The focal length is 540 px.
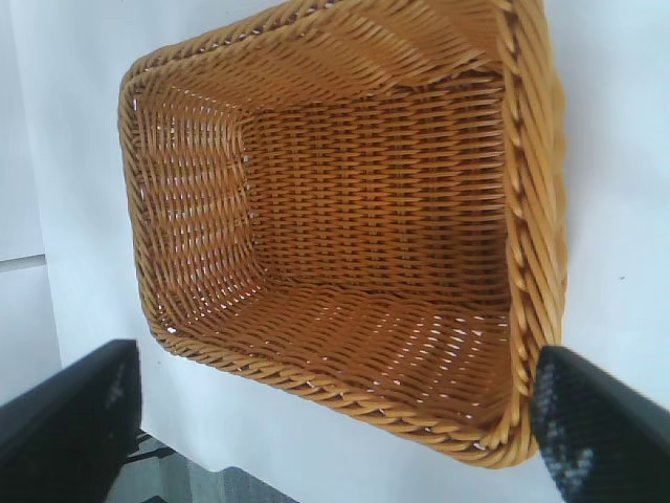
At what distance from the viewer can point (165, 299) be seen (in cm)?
37.1

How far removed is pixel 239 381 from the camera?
44.9 cm

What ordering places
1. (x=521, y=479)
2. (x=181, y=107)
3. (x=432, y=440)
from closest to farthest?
(x=432, y=440) < (x=521, y=479) < (x=181, y=107)

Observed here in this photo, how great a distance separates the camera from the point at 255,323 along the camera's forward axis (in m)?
0.346

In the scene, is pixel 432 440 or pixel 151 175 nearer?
pixel 432 440

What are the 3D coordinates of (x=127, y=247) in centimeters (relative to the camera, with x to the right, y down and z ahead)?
(-21.1, 0.8, 53.8)

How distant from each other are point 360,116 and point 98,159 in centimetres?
34.6

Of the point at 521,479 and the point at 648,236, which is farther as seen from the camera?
the point at 521,479

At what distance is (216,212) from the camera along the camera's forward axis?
39.1cm

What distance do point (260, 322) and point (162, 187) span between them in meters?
0.115

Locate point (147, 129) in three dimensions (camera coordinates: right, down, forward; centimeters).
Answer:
(-12.6, -7.3, 35.6)

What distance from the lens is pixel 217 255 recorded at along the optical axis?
0.394 m

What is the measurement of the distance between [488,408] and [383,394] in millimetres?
52

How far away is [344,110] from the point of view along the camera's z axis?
0.328 metres

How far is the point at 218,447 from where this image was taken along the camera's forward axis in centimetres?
47.9

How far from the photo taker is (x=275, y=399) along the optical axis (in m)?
0.421

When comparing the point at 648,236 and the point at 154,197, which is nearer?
the point at 648,236

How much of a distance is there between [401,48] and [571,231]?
118 millimetres

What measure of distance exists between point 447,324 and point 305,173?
0.139 metres

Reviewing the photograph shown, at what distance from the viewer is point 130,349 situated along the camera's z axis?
11.3 cm

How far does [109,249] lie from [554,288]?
1.629 feet

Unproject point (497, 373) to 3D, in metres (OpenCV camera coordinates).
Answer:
(0.068, 0.058, 0.232)

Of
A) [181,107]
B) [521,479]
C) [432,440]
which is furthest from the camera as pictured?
[181,107]
